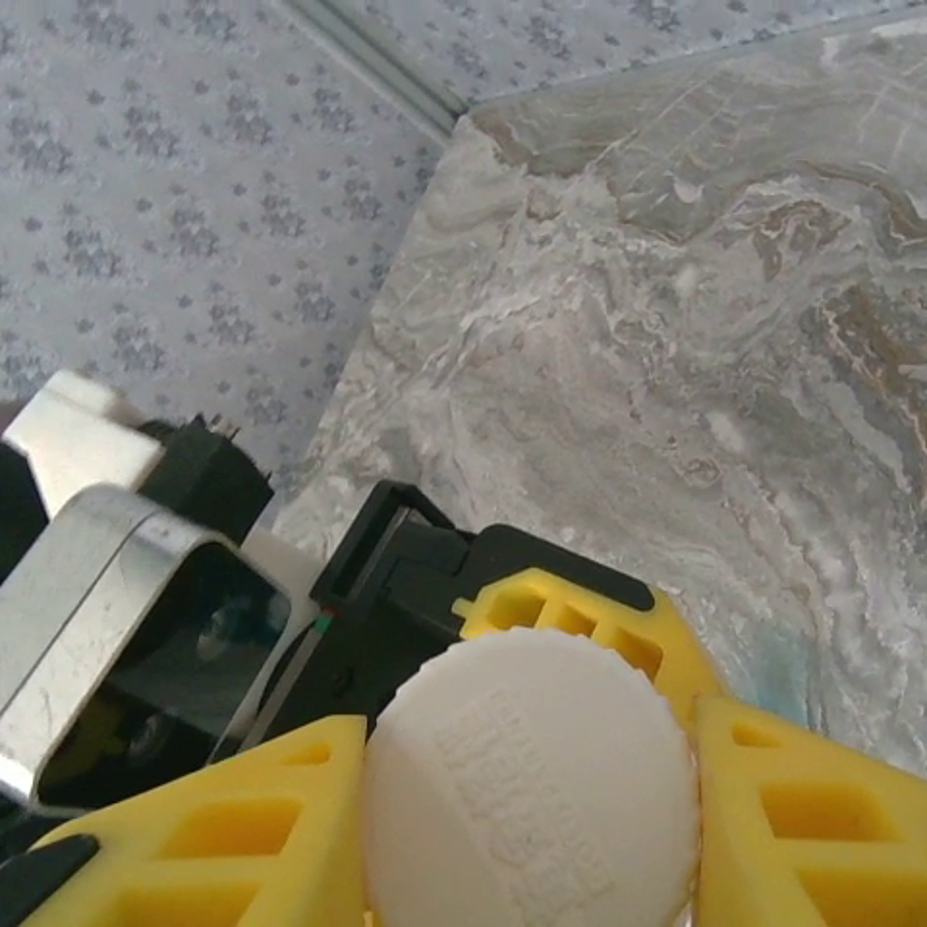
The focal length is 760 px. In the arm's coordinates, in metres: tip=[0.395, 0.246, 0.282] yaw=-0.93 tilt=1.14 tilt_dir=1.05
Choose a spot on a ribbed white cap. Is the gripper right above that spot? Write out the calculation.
Ribbed white cap: pixel (530, 783)
Going straight down, the gripper lands at: (524, 749)
Gap right in the image ≈ 0.011 m
Gap up in the image ≈ -0.006 m
Image right, in the arm's axes = (cos(yaw), sin(yaw)) = (cos(-0.93), sin(-0.93)) = (0.598, -0.802)
Image up, in the arm's axes = (-sin(yaw), cos(yaw)) = (0.802, 0.598)
Move = gap right × image right + gap up × image up = 0.011 × (0.598, -0.802) + (-0.006) × (0.802, 0.598) = (0.002, -0.012) m
Goal = tip + move = (0.395, 0.246) + (0.002, -0.012) = (0.397, 0.234) m
Distance to move = √(0.002² + (-0.012)²) = 0.012 m
Lined up (within 0.02 m)? 0.012 < 0.02, so yes
